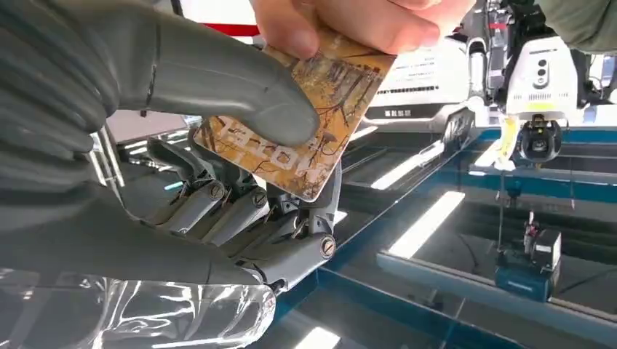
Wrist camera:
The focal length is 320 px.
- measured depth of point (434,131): 8973 mm
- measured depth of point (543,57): 1471 mm
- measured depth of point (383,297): 2224 mm
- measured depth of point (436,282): 2434 mm
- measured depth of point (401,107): 9354 mm
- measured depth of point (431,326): 2037 mm
